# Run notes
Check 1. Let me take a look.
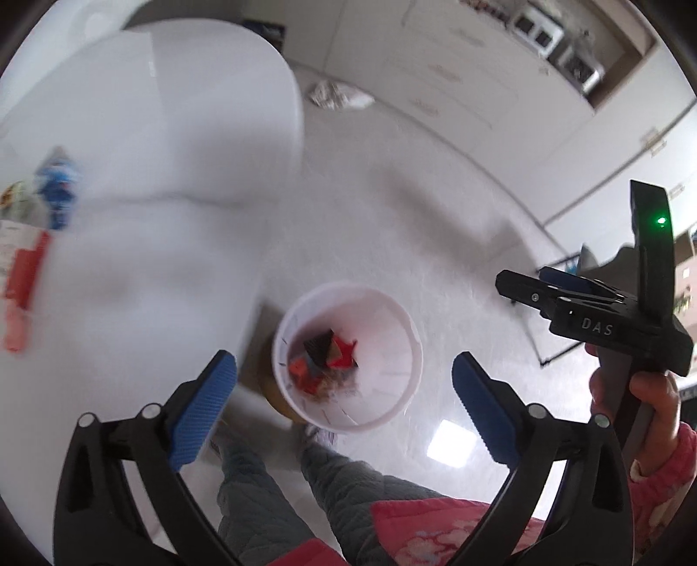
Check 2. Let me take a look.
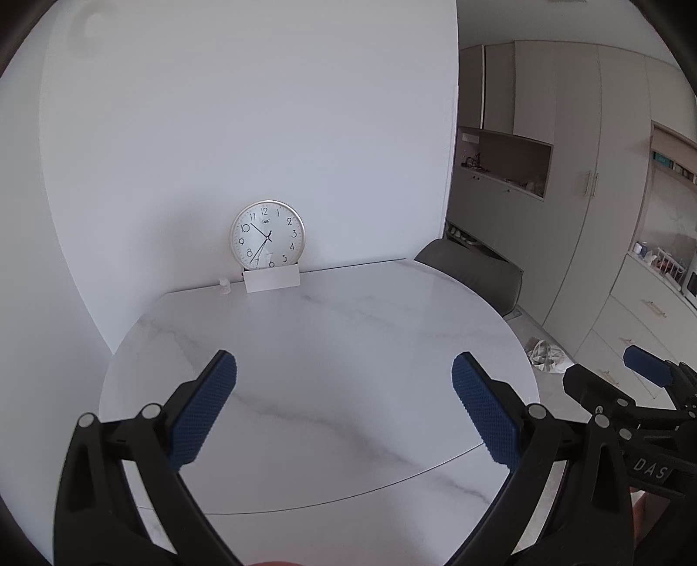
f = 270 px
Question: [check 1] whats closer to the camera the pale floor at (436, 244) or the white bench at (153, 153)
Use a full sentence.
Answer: The pale floor at (436, 244) and the white bench at (153, 153) differ in depth, and the closer of them is the white bench.

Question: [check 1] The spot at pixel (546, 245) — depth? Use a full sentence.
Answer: Looking through the camera, the spot at pixel (546, 245) is about 1.58 meters away.

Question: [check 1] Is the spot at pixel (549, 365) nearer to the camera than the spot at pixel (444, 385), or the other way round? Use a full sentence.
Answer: Of the spot at pixel (444, 385) and the spot at pixel (549, 365), the one in front from the camera's view is the spot at pixel (444, 385).

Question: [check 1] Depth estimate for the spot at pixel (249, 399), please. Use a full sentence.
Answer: The distance from the camera to the spot at pixel (249, 399) comes out to 0.81 meters.

